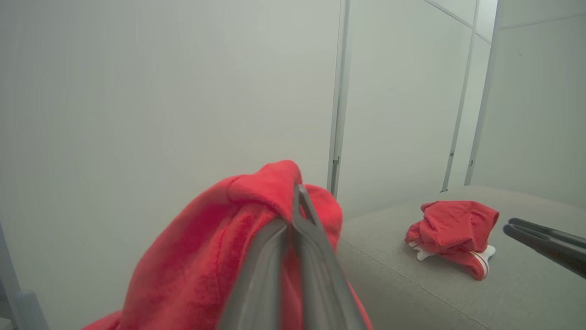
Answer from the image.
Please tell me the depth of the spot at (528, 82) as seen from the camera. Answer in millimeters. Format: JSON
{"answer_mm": 1061}
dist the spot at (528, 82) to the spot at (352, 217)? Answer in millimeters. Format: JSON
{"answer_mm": 1121}
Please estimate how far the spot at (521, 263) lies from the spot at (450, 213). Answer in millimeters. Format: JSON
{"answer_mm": 187}
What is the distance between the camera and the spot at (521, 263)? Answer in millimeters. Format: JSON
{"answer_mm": 456}
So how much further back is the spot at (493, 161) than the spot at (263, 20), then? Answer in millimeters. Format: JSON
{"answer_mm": 591}
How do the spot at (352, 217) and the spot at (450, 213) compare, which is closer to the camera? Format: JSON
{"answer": "spot at (450, 213)"}
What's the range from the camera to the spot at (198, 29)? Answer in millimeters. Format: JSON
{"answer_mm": 569}
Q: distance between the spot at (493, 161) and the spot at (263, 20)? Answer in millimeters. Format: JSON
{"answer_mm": 1422}
